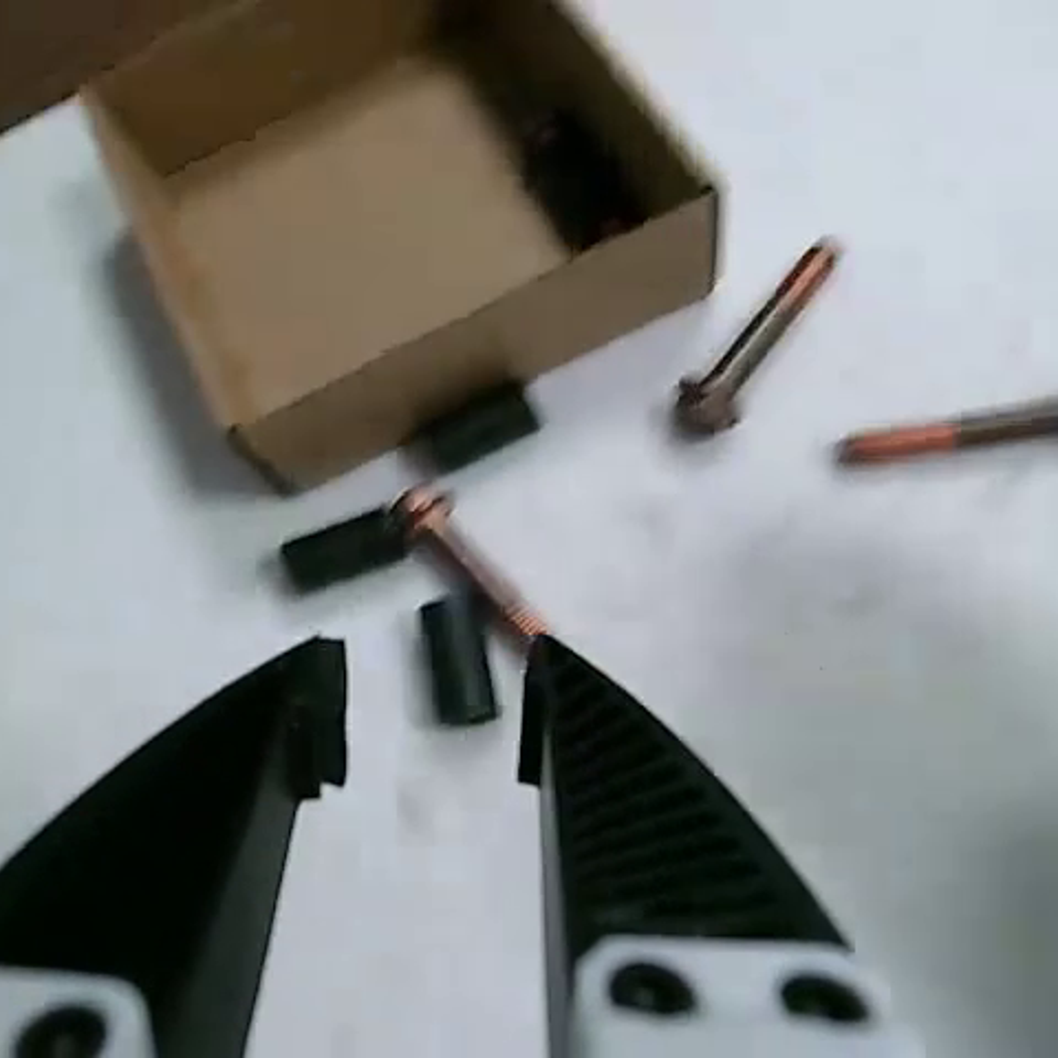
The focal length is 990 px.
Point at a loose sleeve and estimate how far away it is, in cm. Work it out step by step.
Location: (459, 655)
Edge pixels: (446, 597), (468, 725)
Size in pixels = √((468 - 446)² + (725 - 597)²) = 130 px
Physical size ≈ 3.6 cm
Distance from the camera = focal length × physical size / size in pixels = 990 × 3.6 / 130 = 27.4 cm
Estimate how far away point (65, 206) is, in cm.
38.5
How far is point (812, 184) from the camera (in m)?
0.32
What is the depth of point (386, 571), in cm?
29.4
